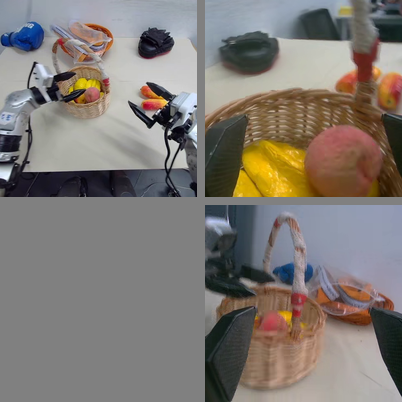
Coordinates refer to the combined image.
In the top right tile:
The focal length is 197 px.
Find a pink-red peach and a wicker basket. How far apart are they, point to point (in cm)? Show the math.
Pink-red peach: pixel (343, 164), depth ≈ 15.2 cm
Wicker basket: pixel (283, 106), depth ≈ 23.2 cm
Offset in the image plane ≈ 6.7 cm
Depth offset = 23.2 - 15.2 = 8.0 cm
Straight-line distance = √(offset in the image plane² + depth offset²) = √(6.7² + 8.0²) = 10.4 cm
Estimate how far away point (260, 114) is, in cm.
23.2
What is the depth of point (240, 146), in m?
0.089
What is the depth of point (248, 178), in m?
0.201
